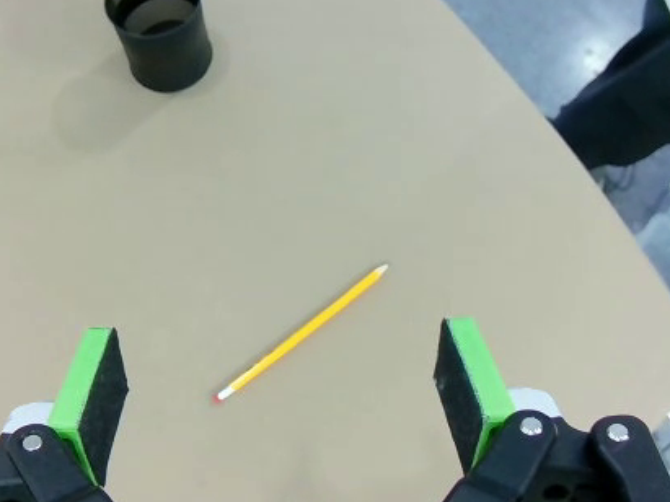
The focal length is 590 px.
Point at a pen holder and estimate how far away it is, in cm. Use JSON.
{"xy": [152, 0], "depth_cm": 52.7}
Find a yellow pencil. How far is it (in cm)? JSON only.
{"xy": [374, 276], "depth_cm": 48.5}
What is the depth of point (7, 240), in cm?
50.3
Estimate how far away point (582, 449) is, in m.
0.095
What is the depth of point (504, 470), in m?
0.090
